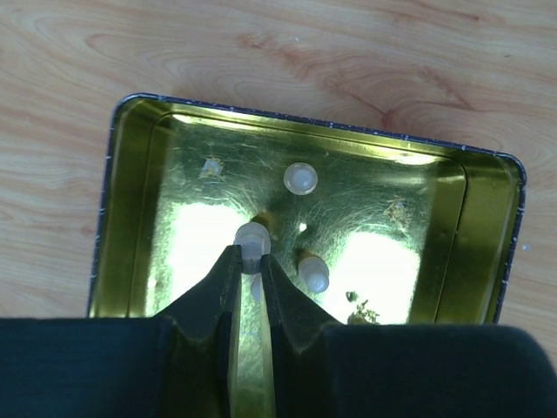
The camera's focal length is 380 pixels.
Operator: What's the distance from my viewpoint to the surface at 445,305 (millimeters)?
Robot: 204 mm
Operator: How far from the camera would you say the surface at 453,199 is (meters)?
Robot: 0.203 m
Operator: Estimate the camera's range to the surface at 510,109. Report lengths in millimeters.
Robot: 201 mm
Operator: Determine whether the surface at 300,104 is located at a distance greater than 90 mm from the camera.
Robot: Yes
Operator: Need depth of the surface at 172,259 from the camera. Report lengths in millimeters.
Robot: 209 mm
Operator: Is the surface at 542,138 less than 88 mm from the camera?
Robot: No
